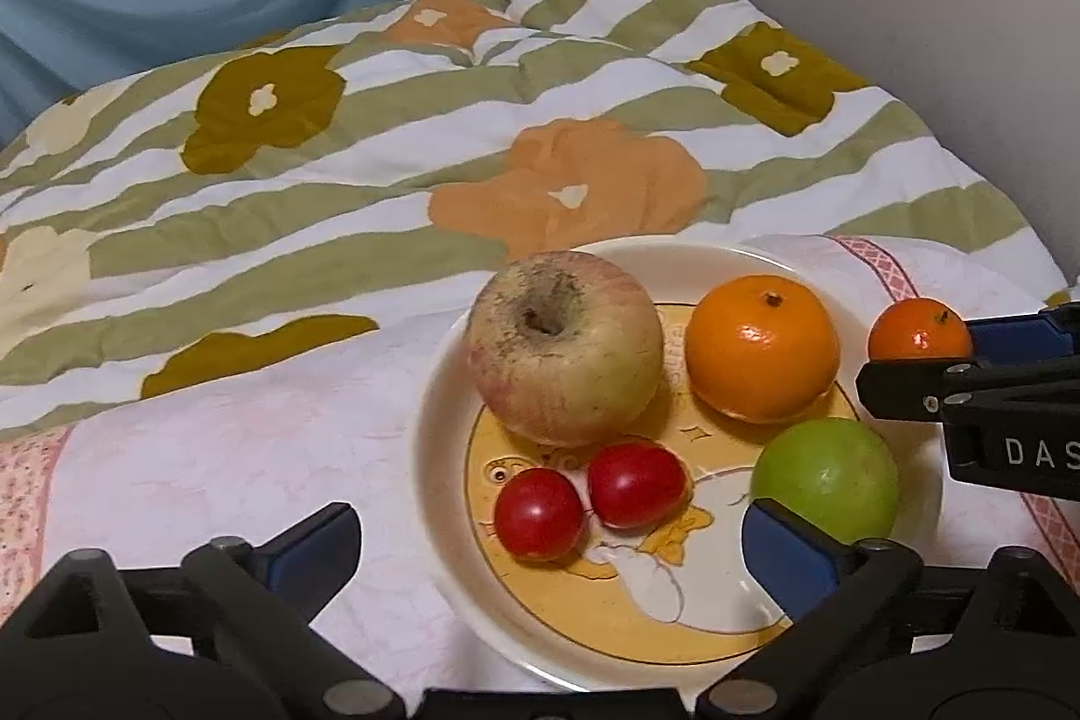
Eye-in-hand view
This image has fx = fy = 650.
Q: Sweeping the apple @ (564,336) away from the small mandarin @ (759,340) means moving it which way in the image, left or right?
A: left
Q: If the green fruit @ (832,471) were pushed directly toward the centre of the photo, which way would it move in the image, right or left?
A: left
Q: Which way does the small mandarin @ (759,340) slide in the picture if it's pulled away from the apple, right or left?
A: right
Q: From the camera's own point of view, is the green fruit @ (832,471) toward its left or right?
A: right
